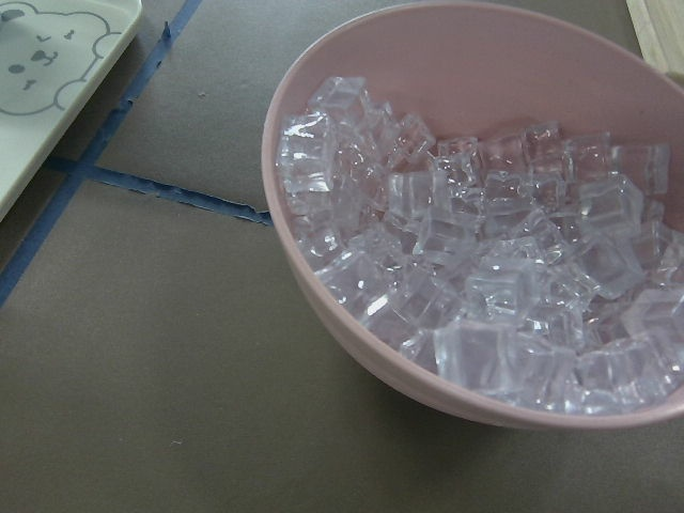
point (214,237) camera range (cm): 27.1
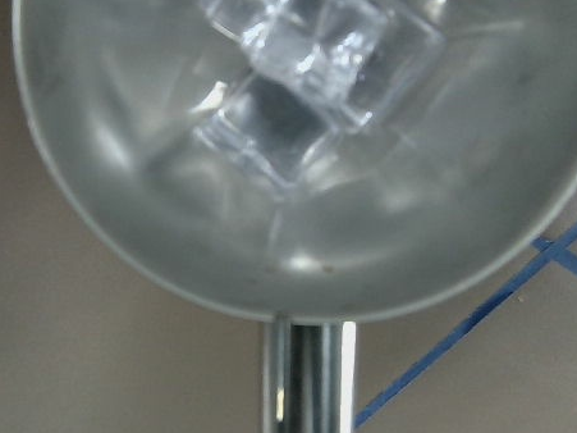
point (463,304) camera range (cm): 37.7
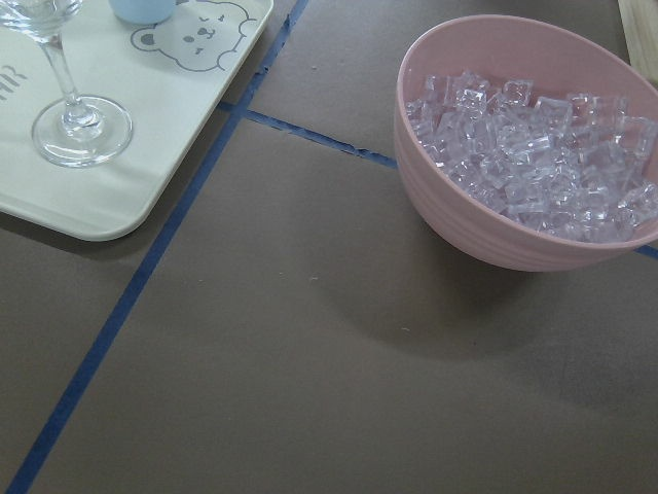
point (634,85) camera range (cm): 35.2
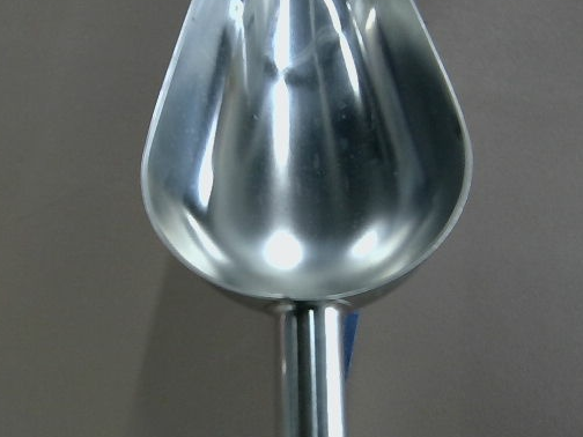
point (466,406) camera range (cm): 24.8
